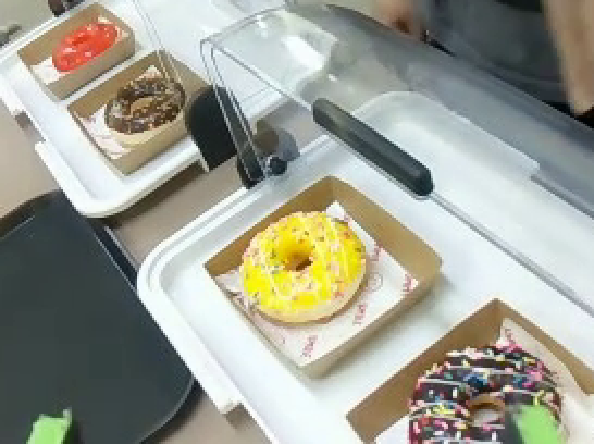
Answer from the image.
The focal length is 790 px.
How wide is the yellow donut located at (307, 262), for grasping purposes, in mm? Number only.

91

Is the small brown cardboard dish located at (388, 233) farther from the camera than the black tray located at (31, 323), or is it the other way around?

black tray

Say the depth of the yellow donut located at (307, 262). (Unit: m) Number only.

0.583

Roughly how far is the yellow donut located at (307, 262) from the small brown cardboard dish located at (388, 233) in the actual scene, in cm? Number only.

6.4

